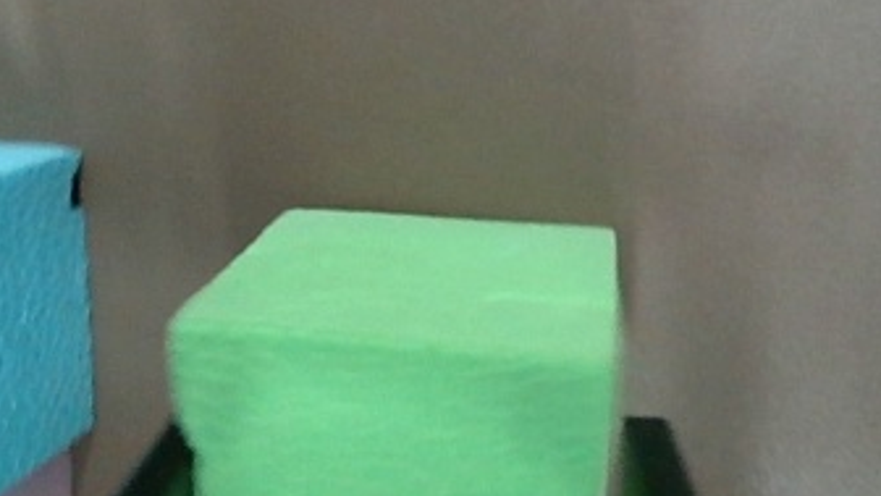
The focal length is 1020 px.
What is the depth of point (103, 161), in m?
0.199
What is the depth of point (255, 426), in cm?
13.3
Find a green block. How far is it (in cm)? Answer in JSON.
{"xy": [399, 381], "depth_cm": 12.8}
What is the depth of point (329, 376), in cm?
12.9
